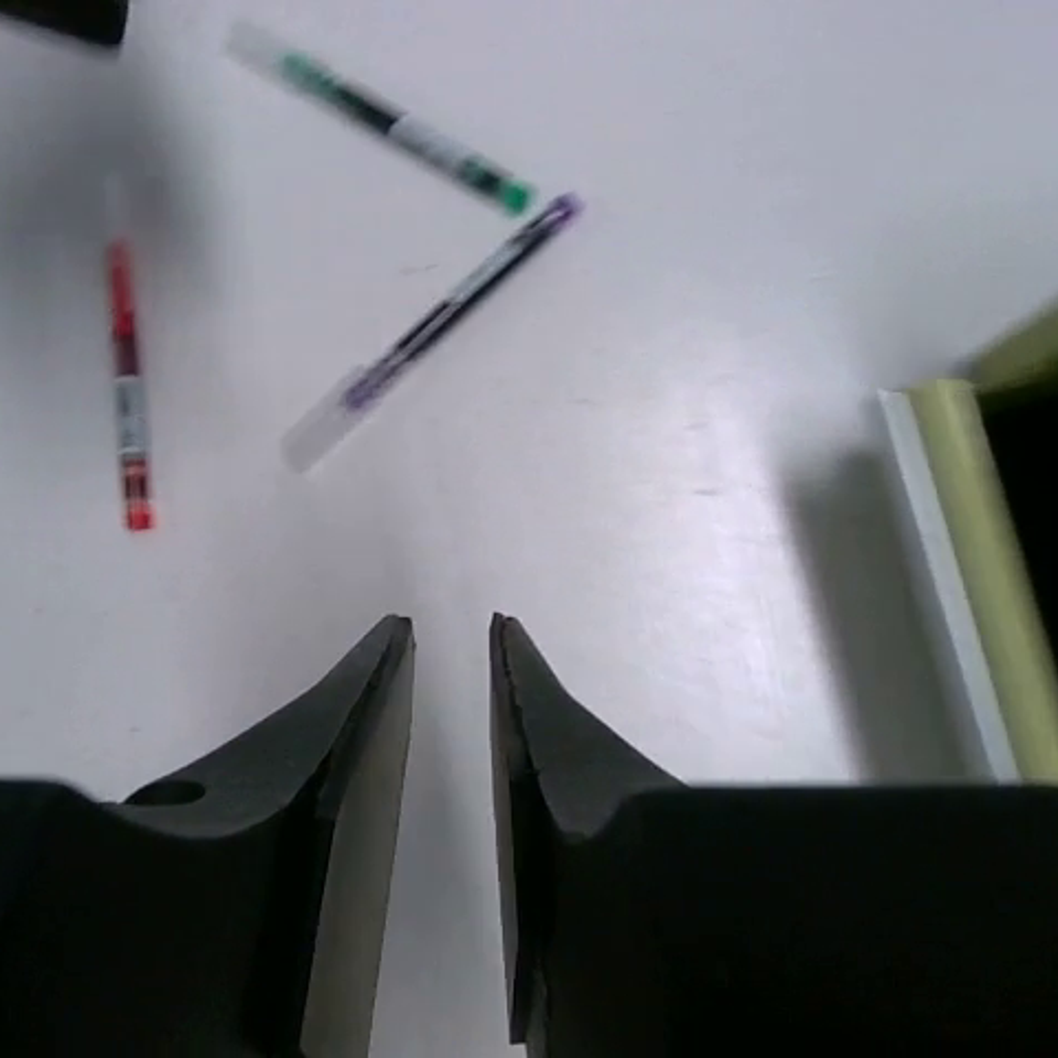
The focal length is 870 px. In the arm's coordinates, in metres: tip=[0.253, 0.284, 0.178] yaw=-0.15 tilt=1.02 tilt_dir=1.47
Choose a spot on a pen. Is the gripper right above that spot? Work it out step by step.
Pen: pixel (362, 391)
Going straight down, the gripper lands at: (511, 648)
Error right in the picture ≈ -0.056 m
Error up in the picture ≈ 0.096 m
Picture right, in the arm's axes = (cos(yaw), sin(yaw)) = (cos(-0.15), sin(-0.15)) = (0.989, -0.149)
Picture up, in the arm's axes = (-sin(yaw), cos(yaw)) = (0.149, 0.989)
Move = error right × picture right + error up × picture up = -0.056 × (0.989, -0.149) + 0.096 × (0.149, 0.989) = (-0.041, 0.103) m
Goal = tip + move = (0.253, 0.284) + (-0.041, 0.103) = (0.212, 0.387) m
Length of the move = √((-0.041)² + 0.103²) = 0.111 m
Lined up (within 0.02 m)? 0.111 ≥ 0.02, so no
